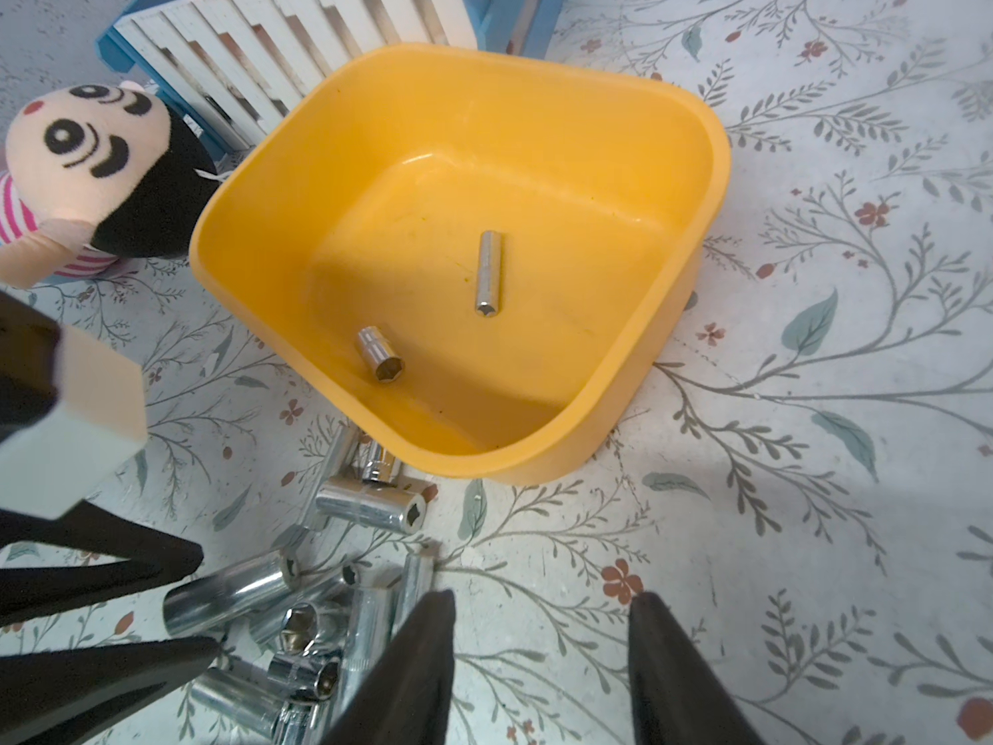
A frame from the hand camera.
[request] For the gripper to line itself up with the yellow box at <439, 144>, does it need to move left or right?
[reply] Left
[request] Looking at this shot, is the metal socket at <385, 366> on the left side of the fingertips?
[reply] Yes
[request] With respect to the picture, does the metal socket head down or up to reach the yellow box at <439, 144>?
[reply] Up
